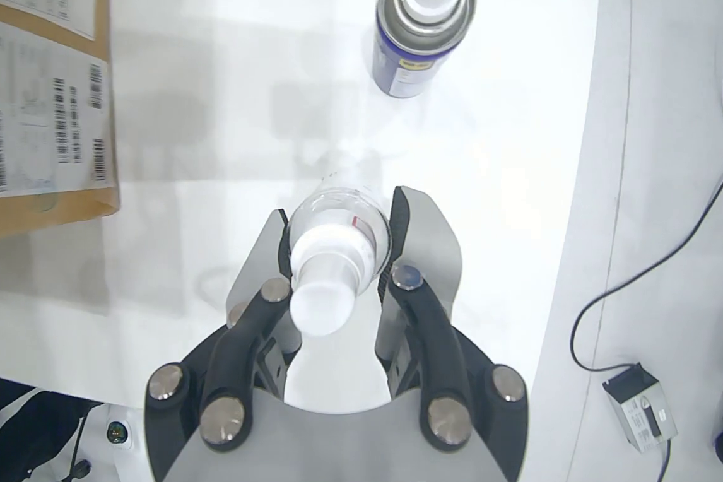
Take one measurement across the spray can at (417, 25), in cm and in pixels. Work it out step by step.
Actual size ≈ 4.1 cm
Opposite edges: (376, 22), (468, 29)
Size in pixels = √((468 - 376)² + (29 - 22)²) = 92 px
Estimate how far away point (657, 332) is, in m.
0.828
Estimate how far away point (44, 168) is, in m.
0.187
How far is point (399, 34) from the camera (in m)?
0.133
